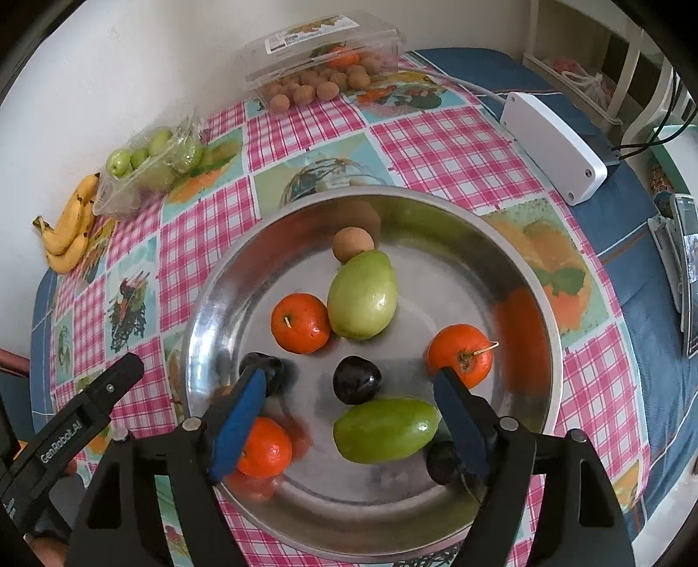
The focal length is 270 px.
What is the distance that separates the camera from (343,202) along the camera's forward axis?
0.167m

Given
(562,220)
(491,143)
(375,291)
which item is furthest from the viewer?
(491,143)

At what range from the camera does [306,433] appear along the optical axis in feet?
0.520

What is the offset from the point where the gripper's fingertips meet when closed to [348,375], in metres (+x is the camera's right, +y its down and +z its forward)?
(-0.001, 0.005, 0.014)

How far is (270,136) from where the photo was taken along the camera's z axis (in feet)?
0.806

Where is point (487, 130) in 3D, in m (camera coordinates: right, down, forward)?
(0.138, -0.167, 0.199)

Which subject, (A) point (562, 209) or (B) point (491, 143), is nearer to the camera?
(A) point (562, 209)

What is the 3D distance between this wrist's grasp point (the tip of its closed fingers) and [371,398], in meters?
0.041

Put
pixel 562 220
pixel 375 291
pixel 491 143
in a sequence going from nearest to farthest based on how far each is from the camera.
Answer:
pixel 375 291 < pixel 562 220 < pixel 491 143

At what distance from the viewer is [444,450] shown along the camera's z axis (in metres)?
0.125

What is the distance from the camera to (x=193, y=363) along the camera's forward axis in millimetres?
156

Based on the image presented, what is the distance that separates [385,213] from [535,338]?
0.400 feet

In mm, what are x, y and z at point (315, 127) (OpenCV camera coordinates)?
(-33, -178, 234)

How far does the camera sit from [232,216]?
0.727 feet

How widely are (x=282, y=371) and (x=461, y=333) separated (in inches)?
4.27

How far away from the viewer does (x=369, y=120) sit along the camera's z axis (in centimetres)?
22.3

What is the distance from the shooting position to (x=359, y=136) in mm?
219

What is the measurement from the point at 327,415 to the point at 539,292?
0.149 meters

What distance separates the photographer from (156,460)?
2.05 inches

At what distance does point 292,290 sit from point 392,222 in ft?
0.274

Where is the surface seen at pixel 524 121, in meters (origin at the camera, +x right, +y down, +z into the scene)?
(0.165, -0.166, 0.167)

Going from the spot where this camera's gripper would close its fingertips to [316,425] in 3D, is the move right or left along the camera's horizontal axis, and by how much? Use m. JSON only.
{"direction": "left", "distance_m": 0.021}

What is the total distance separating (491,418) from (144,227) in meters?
0.369

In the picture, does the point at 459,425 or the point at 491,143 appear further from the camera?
the point at 491,143

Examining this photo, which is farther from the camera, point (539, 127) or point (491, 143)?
point (491, 143)

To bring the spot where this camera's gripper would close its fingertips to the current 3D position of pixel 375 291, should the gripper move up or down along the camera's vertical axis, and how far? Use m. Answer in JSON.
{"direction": "up", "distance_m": 0.041}

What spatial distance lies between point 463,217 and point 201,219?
0.233 metres
